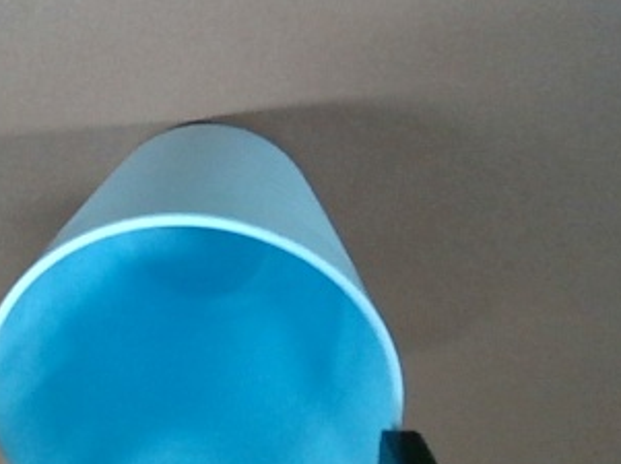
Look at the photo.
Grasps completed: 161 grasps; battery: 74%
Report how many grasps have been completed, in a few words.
161 grasps
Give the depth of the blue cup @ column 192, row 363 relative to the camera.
210 mm
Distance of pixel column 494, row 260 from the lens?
234 mm
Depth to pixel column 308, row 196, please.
183 mm
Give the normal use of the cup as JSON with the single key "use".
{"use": "holding drinks"}
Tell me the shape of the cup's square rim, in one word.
Round
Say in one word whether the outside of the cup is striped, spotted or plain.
Plain
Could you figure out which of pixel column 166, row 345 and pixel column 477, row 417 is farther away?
pixel column 477, row 417
